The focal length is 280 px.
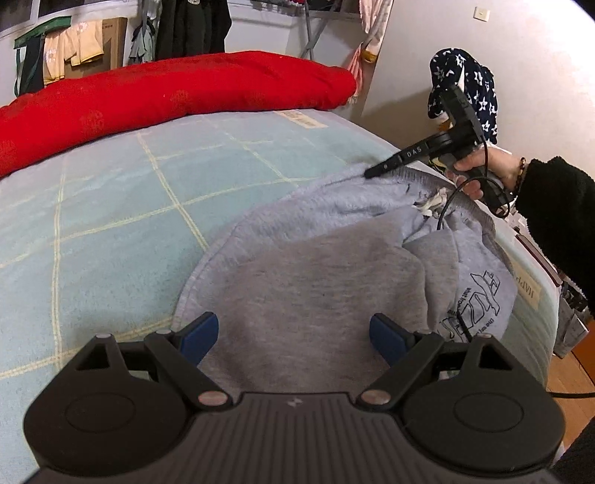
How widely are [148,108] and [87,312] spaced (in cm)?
44.7

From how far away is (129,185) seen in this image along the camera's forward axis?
0.305m

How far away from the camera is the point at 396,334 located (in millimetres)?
113

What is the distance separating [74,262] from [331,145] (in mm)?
502

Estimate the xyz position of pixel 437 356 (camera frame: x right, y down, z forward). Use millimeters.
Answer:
(52, 39, 86)

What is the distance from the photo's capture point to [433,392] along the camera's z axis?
61mm

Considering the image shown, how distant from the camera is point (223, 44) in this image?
154.3 centimetres

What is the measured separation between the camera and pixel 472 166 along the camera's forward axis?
0.325 metres

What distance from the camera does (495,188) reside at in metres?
0.319

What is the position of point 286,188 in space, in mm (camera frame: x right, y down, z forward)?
(-12, -80, 355)

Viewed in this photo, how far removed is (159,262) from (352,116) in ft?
6.432

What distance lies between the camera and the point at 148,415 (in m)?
0.052

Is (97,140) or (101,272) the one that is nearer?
(101,272)

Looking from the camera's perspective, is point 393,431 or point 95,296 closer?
point 393,431

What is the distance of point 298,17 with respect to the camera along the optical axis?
1.851m

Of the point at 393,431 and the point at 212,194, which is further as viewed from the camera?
the point at 212,194

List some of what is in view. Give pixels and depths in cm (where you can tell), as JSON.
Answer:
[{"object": "grey sweatshirt", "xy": [316, 268]}, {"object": "long red quilt", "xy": [167, 97], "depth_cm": 46.5}, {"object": "star-patterned dark garment", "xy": [469, 86], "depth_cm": 84.7}, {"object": "light blue checked blanket", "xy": [111, 208], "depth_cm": 26.9}]

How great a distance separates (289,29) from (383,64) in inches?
45.38
